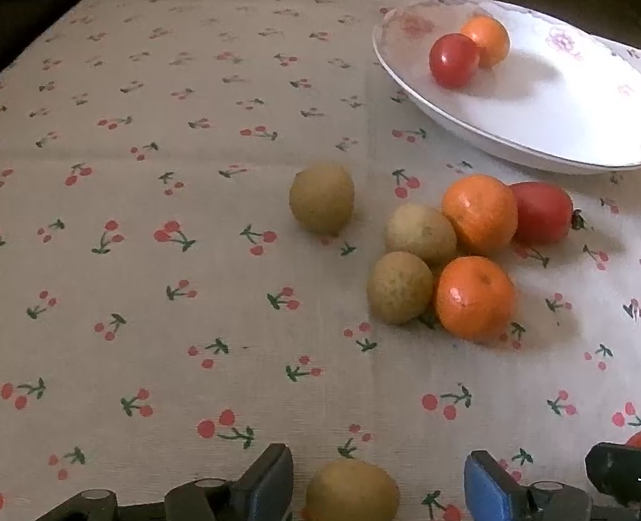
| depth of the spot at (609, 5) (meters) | 1.17 |
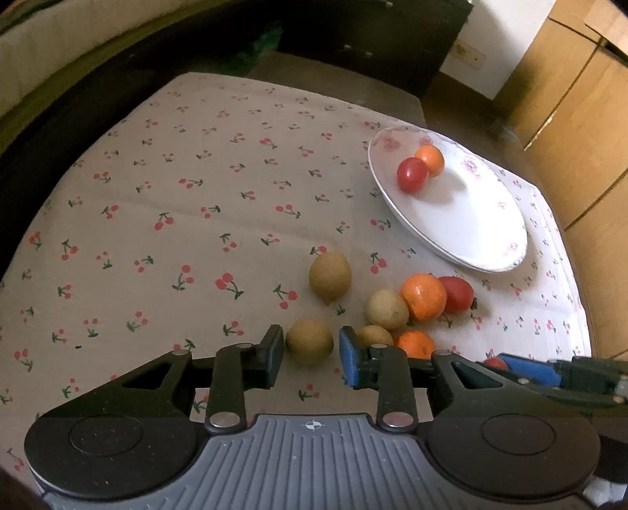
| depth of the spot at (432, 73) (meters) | 0.78 |
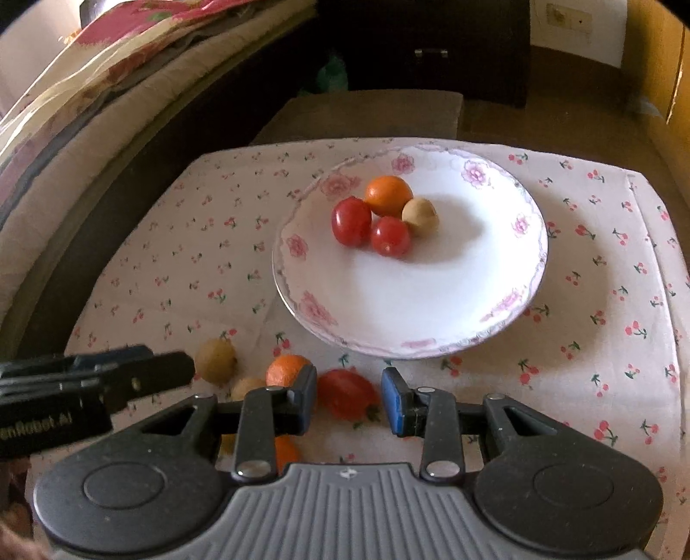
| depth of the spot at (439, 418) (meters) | 0.08 |
